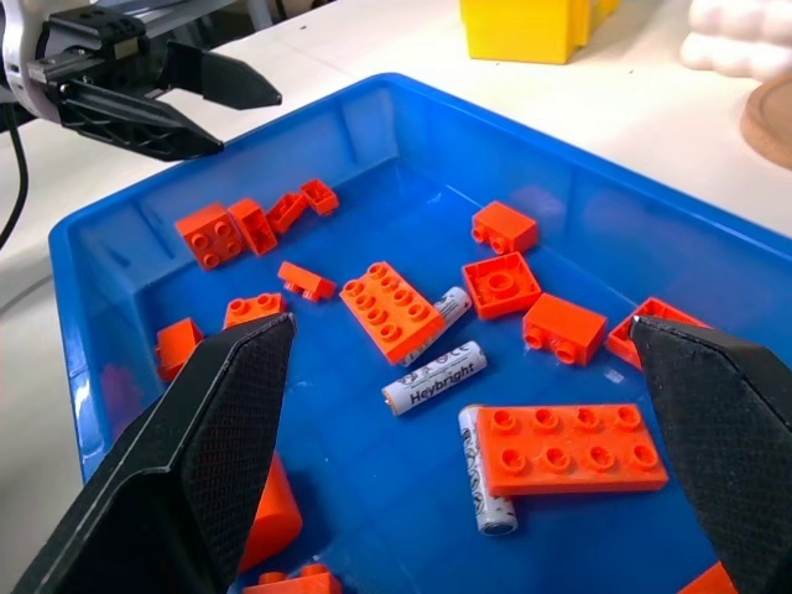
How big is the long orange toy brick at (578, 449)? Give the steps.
Physical size ≈ 5.9 cm
Edges: (482, 452), (655, 448)
Size in pixels = √((655 - 482)² + (452 - 448)²) = 173 px
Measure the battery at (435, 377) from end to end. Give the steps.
Physical size ≈ 4.6 cm
Edges: (388, 403), (481, 352)
Size in pixels = √((481 - 388)² + (403 - 352)²) = 106 px
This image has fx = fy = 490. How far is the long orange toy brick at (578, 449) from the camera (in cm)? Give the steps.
Distance from the camera = focal length × physical size / size in pixels = 490 × 5.9 / 173 = 16.7 cm
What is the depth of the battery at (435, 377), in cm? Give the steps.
Distance from the camera = focal length × physical size / size in pixels = 490 × 4.6 / 106 = 21.3 cm
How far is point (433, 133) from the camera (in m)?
0.301
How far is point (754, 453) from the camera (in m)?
0.066
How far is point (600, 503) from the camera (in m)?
0.170
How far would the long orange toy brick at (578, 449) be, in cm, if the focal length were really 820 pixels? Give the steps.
Distance from the camera = focal length × physical size / size in pixels = 820 × 5.9 / 173 = 28.0 cm
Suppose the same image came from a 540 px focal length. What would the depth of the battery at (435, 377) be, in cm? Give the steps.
Distance from the camera = focal length × physical size / size in pixels = 540 × 4.6 / 106 = 23.4 cm
